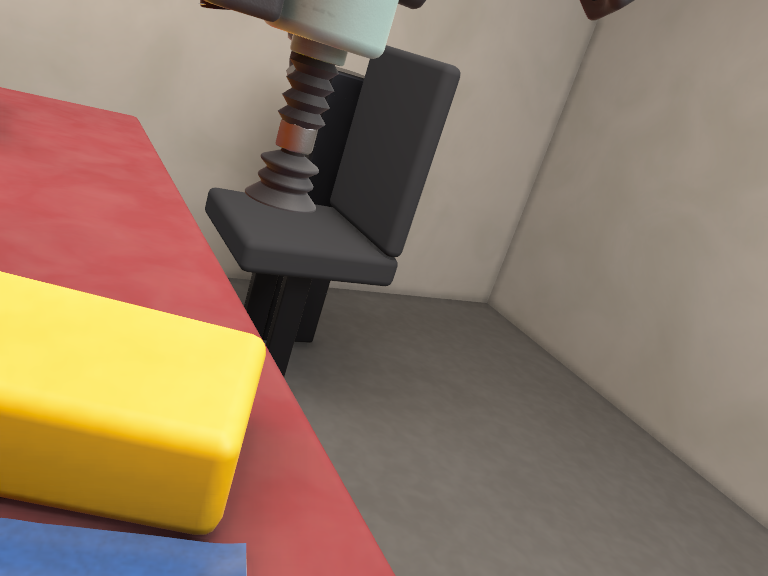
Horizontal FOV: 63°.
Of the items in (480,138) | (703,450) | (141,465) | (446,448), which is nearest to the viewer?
(141,465)

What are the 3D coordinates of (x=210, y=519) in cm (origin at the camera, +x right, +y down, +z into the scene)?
(-6.1, 8.2, 22.3)

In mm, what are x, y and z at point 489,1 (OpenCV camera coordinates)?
(393, -1066, 2347)

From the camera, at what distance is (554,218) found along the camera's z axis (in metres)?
2.704

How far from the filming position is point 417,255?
2721mm

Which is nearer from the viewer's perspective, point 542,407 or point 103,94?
point 103,94

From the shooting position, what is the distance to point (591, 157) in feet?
8.398

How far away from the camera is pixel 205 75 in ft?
6.651

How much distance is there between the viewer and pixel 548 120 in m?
2.711

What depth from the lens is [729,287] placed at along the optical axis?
202.8cm

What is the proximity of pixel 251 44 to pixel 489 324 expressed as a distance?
4.882ft

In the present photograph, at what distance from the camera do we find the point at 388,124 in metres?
1.586

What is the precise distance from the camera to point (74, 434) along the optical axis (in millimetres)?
206

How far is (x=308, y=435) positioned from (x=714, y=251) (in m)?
2.110

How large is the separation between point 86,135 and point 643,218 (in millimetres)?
2076

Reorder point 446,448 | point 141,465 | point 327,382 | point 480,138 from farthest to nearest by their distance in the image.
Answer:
point 480,138 → point 327,382 → point 446,448 → point 141,465

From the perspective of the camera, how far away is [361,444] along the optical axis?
5.381 feet

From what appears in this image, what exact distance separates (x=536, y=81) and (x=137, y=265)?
8.056ft

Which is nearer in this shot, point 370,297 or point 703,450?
point 703,450

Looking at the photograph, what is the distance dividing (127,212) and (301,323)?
1.525 meters

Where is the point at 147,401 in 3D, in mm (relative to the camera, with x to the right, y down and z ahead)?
(-82, 39, 219)

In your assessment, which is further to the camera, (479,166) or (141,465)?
(479,166)

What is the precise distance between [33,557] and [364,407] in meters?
1.638
